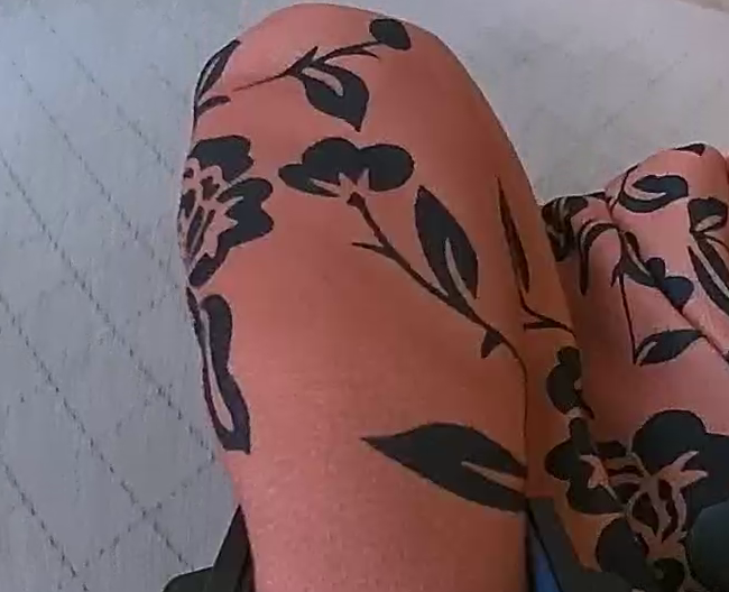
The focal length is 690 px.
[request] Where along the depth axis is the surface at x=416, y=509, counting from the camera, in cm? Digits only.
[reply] 8.7
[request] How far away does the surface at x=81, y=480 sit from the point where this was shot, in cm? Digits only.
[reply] 20.1
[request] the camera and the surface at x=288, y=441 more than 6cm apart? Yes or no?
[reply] Yes.
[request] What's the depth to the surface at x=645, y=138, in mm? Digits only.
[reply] 344
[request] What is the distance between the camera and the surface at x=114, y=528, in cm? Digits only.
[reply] 19.2
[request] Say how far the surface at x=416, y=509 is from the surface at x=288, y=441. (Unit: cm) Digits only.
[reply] 2.0
